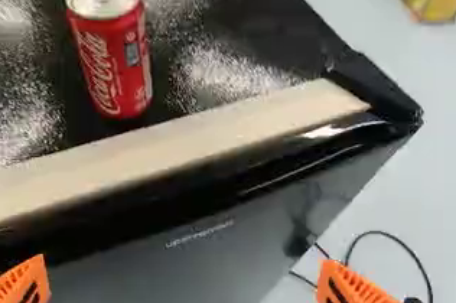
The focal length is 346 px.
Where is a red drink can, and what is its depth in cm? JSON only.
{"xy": [114, 56], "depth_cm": 26.7}
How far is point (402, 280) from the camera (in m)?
1.079
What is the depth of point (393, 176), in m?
1.277
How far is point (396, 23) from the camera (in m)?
1.752
